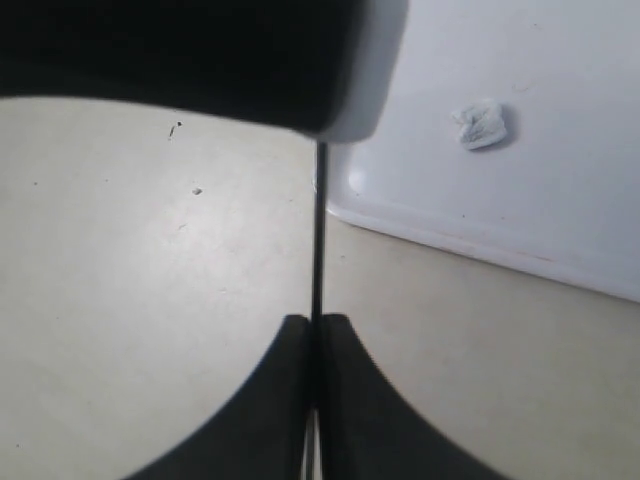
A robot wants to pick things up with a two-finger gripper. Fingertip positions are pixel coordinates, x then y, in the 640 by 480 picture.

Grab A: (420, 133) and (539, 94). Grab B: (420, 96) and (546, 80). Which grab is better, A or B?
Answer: A

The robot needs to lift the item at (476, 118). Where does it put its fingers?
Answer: [[435, 136], [524, 113]]

